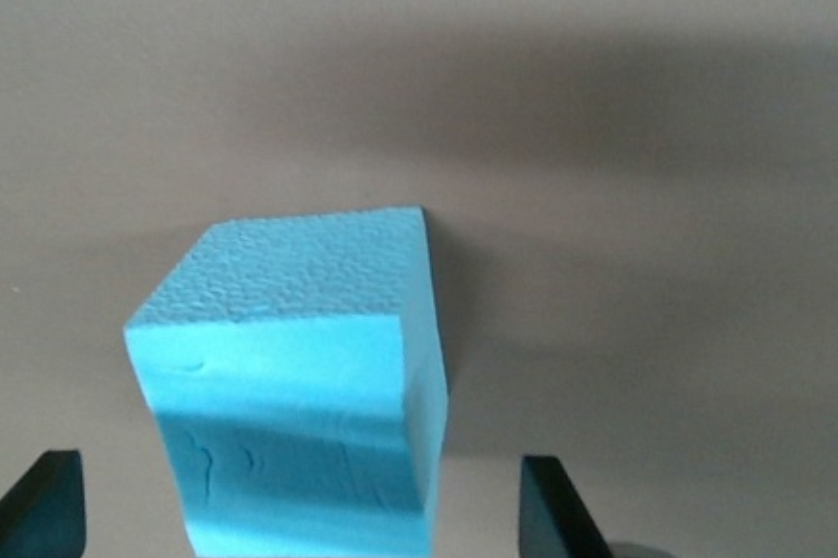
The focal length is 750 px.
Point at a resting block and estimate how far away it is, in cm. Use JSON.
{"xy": [286, 353], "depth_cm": 16.0}
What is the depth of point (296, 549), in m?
0.178
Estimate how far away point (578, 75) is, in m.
0.191
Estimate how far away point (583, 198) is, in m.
0.202
